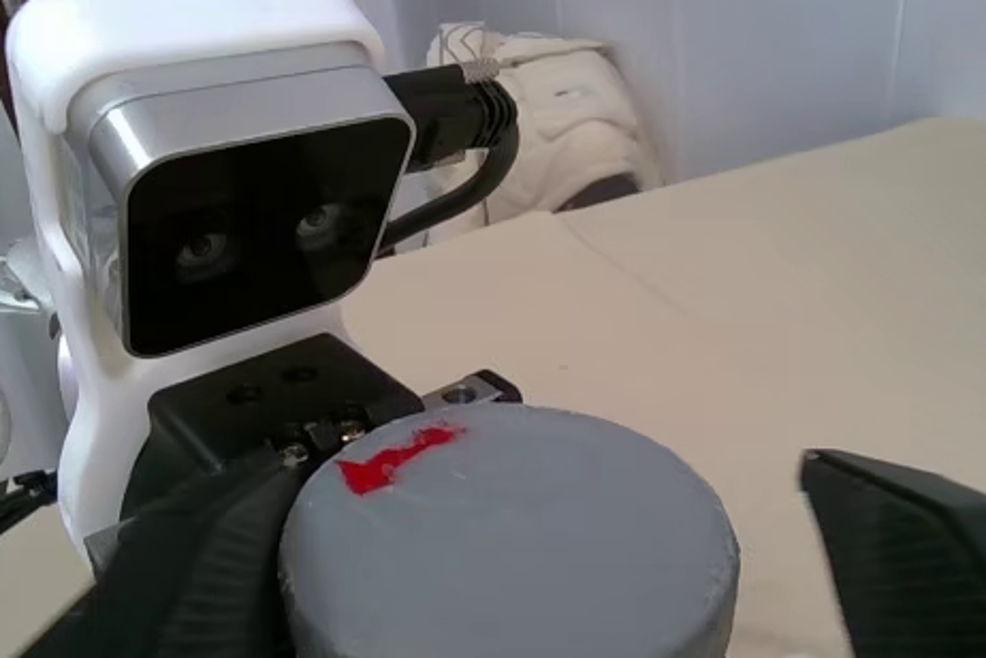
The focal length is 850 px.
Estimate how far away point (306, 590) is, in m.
0.08
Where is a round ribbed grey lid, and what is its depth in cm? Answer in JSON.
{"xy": [526, 597], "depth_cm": 8.1}
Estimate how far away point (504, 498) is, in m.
0.09
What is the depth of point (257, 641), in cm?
8.1
